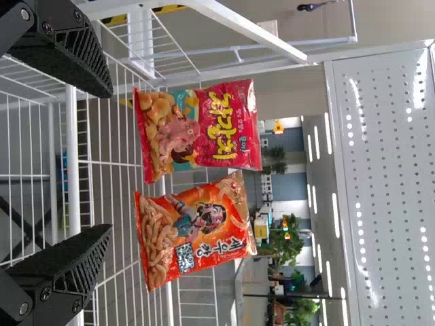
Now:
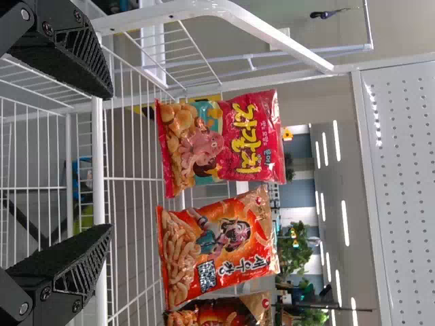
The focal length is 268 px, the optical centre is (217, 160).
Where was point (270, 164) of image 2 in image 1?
[245, 151]
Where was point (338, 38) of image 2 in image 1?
[325, 31]
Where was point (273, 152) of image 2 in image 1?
[248, 139]
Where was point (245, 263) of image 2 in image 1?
[222, 244]
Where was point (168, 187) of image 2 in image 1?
[147, 173]
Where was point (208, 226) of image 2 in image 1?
[185, 210]
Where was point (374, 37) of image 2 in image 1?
[360, 30]
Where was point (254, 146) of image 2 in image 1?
[230, 133]
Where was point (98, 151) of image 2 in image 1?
[72, 134]
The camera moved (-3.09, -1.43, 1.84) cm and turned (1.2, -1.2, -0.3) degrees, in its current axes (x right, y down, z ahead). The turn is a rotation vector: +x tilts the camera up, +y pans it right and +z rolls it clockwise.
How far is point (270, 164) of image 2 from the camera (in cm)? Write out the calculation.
In image 1: (245, 151)
Lens distortion: small
With the camera's turn undone = (245, 151) rotated by (-1.2, 1.2, 0.3) degrees = (251, 157)
Parallax in x = 251 - 270 = -19 px
Pixels from centre = 251 - 217 = 34 px
Depth = (focal length × move right - pixels from centre × move ahead) / parallax = (268 × (-3.09) - 34 × 1.84) / (-19) = (-828.12 - 62.56) / (-19) = -890.68 / (-19) = 46.9 cm
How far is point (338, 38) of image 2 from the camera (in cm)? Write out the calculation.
In image 1: (325, 31)
Lens distortion: small
With the camera's turn undone = (325, 31) rotated by (-1.2, 1.2, 0.3) degrees = (331, 37)
Parallax in x = 331 - 338 = -7 px, too small to triangulate
Depth ≈ 142.0 cm
